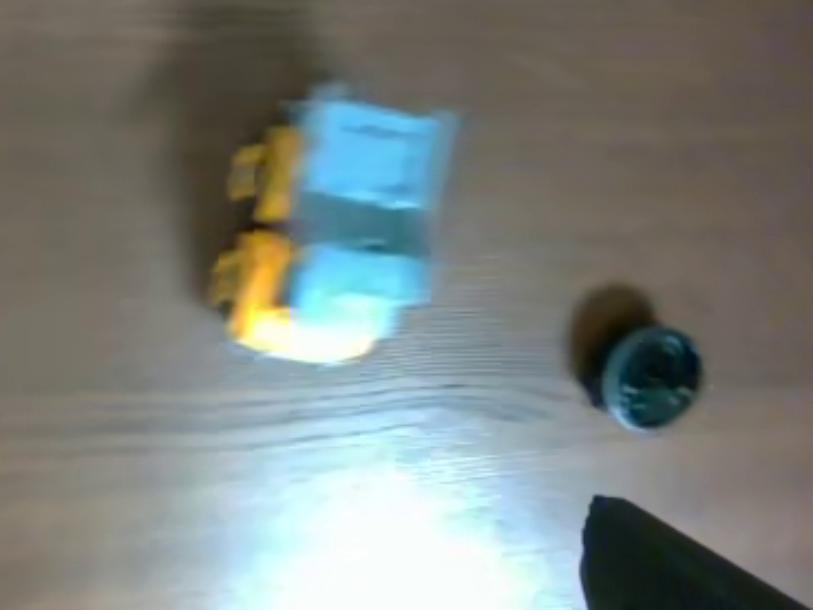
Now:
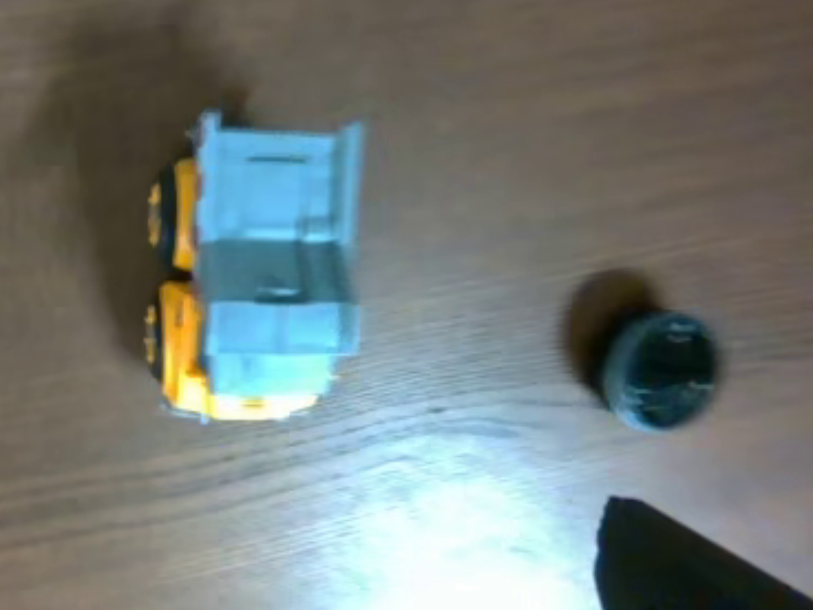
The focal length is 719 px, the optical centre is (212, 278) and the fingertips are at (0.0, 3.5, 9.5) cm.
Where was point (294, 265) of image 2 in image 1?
[380, 224]
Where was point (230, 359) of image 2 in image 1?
[315, 295]
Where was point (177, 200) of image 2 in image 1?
[270, 160]
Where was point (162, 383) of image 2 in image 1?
[228, 320]
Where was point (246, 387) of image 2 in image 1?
[322, 322]
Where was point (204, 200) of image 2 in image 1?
[314, 157]
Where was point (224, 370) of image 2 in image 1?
[307, 304]
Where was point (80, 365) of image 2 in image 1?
[155, 296]
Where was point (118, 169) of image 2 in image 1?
[214, 127]
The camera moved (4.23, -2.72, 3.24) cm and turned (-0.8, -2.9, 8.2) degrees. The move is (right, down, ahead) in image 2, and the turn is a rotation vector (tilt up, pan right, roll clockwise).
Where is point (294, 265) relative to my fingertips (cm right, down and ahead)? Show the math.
Same point in image 1: (380, 224)
Lens distortion: small
With the camera's turn undone = (380, 224) rotated by (0.8, 2.9, -8.2) degrees = (409, 187)
Shift in x = 409 - 294 = 115 px
Pixels from centre = 409 - 212 = 197 px
Depth = (focal length × move right - pixels from centre × move ahead) / shift = (719 × 4.23 - 197 × 3.24) / 115 = (3041.37 - 638.28) / 115 = 2403.09 / 115 = 20.9 cm
Right of the camera = (x - centre x) × depth / focal length = (294 - 212) × 20.9 / 719 = 2.4 cm
Down from the camera = (y - centre y) × depth / focal length = (265 - 278) × 20.9 / 719 = -0.4 cm
Offset = (right, down, depth) - fingertips = (2.4, -0.4, 20.9) - (0.0, 3.5, 9.5) = (2.4, -3.9, 11.4) cm
Between the fingers? no
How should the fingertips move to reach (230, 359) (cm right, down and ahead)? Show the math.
Same point in image 1: (315, 295)
Lens distortion: small
With the camera's turn undone = (315, 295) rotated by (0.8, 2.9, -8.2) degrees = (353, 267)
Shift in x = 353 - 230 = 123 px
Pixels from centre = 353 - 212 = 141 px
Depth = (focal length × move right - pixels from centre × move ahead) / shift = (719 × 4.23 - 141 × 3.24) / 123 = (3041.37 - 456.84) / 123 = 2584.53 / 123 = 21.0 cm
Right of the camera = (x - centre x) × depth / focal length = (230 - 212) × 21.0 / 719 = 0.5 cm
Down from the camera = (y - centre y) × depth / focal length = (359 - 278) × 21.0 / 719 = 2.4 cm
Offset = (right, down, depth) - fingertips = (0.5, 2.4, 21.0) - (0.0, 3.5, 9.5) = (0.5, -1.1, 11.5) cm
Between the fingers? no
